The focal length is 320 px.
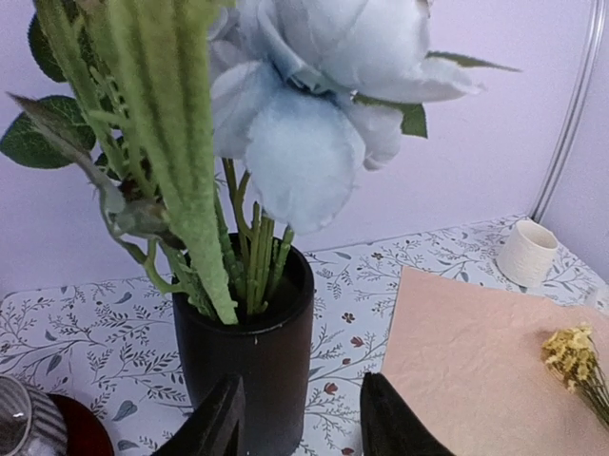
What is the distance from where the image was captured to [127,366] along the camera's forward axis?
306 mm

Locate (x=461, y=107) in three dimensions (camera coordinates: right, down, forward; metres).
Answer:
(0.259, -0.188, 0.457)

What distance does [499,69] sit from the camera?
44.2 cm

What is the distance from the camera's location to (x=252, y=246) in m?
0.138

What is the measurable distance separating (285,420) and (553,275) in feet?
1.951

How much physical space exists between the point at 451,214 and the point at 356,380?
1.316 ft

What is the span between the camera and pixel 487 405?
29.3 cm

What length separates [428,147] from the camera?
0.479 m

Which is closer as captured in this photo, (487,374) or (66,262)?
(487,374)

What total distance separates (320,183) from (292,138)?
13 millimetres

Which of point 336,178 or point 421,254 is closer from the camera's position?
point 336,178

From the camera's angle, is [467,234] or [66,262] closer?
[66,262]

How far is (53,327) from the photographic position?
0.325 metres

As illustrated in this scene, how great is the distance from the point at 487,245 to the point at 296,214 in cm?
61.5

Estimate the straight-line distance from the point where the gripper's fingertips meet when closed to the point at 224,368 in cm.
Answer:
6.3

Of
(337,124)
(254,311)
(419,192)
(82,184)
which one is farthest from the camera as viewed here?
(419,192)

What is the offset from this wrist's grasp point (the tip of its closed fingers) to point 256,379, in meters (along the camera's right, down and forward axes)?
(-0.023, 0.027, 0.056)

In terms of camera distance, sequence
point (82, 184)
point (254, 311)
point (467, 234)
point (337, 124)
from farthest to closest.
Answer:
point (467, 234) → point (82, 184) → point (254, 311) → point (337, 124)

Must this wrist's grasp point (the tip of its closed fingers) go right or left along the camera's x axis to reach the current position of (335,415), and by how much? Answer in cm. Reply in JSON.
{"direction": "right", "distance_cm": 3.4}

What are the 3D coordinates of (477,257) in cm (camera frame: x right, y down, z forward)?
(32.1, 6.2, 53.3)

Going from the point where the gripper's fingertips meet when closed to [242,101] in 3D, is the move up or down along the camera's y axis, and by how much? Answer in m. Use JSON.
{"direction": "up", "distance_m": 0.083}

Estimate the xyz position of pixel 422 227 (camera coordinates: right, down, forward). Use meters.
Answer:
(0.225, 0.006, 0.580)

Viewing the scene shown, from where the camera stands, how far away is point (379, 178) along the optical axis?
0.478 meters

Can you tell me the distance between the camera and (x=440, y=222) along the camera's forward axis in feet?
1.938

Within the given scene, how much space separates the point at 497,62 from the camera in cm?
43.0

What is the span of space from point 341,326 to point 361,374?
0.239 ft

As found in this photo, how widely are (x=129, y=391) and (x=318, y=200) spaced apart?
33.2cm
